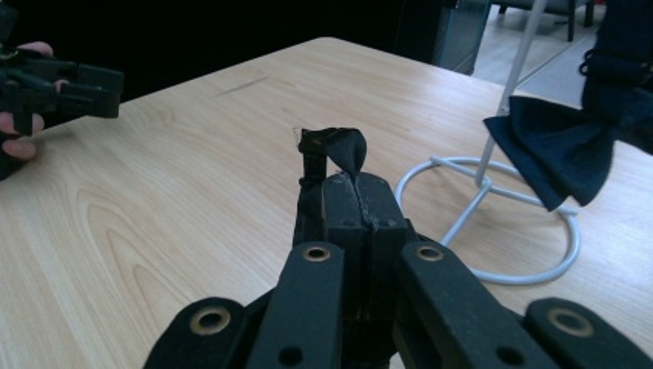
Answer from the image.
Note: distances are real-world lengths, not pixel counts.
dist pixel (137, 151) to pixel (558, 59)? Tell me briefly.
Roughly 2.709 meters.
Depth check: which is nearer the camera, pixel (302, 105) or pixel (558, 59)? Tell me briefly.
The nearer one is pixel (302, 105).
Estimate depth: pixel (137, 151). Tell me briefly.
Maybe 0.335 meters.
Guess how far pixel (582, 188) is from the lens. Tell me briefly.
Maybe 0.131 meters.
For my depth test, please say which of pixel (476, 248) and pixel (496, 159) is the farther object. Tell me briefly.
Pixel (496, 159) is deeper.
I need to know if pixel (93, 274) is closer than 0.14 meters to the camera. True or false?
false
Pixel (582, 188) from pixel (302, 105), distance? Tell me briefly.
Around 0.321 meters.
